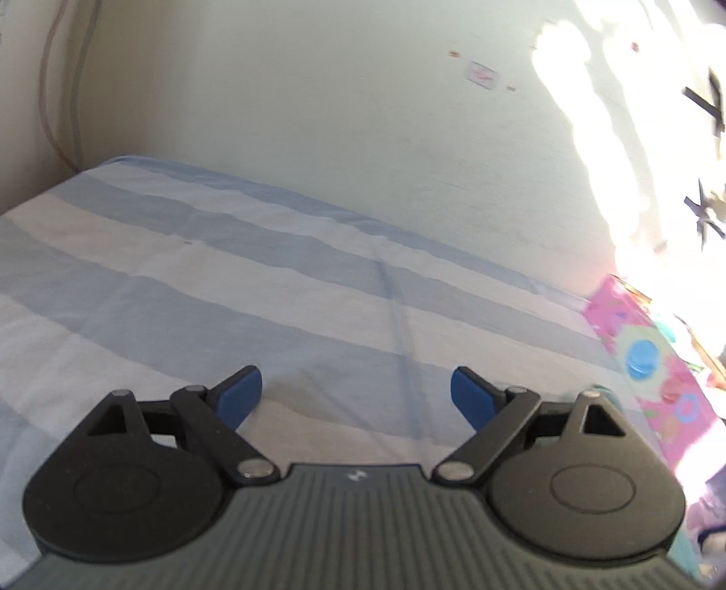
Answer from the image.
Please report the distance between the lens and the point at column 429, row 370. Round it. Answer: 21 cm
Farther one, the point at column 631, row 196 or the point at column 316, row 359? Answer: the point at column 631, row 196
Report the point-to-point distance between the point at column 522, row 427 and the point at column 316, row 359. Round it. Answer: 13 cm
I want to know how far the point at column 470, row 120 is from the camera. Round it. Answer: 34 cm
